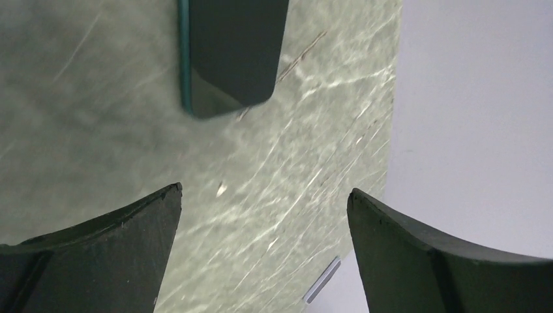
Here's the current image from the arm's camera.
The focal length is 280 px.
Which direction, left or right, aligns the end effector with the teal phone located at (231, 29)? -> Left
